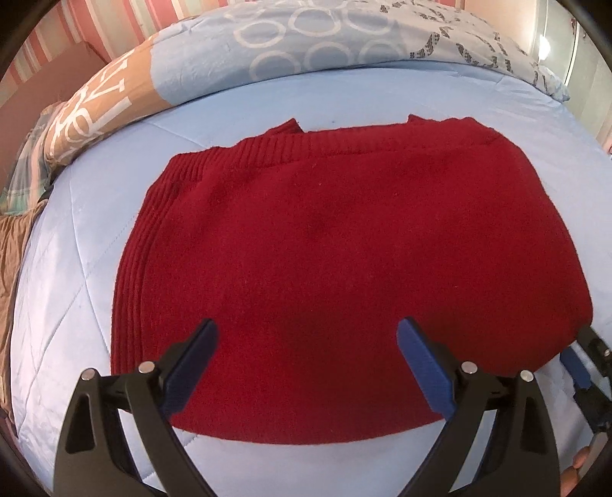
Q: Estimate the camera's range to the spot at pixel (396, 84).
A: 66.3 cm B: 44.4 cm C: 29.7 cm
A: C
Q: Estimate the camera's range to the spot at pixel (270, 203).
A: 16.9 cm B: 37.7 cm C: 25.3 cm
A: A
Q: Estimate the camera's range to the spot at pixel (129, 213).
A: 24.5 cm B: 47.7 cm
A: A
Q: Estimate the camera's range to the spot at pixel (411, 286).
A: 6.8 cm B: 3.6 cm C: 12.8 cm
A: C
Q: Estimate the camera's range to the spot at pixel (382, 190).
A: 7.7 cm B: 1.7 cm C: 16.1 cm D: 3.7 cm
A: C
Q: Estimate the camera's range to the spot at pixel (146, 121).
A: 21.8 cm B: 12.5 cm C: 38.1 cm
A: C
